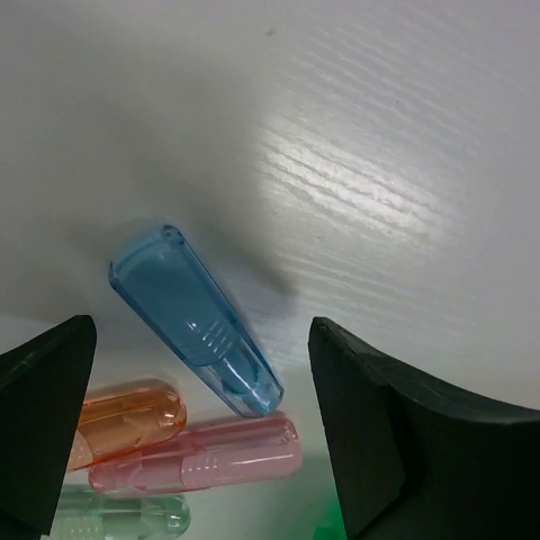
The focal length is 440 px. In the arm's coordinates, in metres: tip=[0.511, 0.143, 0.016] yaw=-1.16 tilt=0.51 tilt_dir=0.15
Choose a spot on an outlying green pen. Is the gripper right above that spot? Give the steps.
Outlying green pen: at (87, 516)
Going straight down, the gripper lands at: (199, 324)
Error right in the picture ≈ -0.051 m
Error up in the picture ≈ -0.095 m
Picture right, in the arm's axes = (cos(yaw), sin(yaw)) = (cos(-1.16), sin(-1.16)) = (0.399, -0.917)
Picture up, in the arm's axes = (-sin(yaw), cos(yaw)) = (0.917, 0.399)
Move = error right * picture right + error up * picture up = -0.051 * (0.399, -0.917) + (-0.095) * (0.917, 0.399) = (-0.107, 0.009) m
Target = tip + move = (0.511, 0.143) + (-0.107, 0.009) = (0.404, 0.152) m
Length of the move = sqrt((-0.107)^2 + 0.009^2) = 0.107 m
Lined up (within 0.02 m)? 0.107 >= 0.02, so no
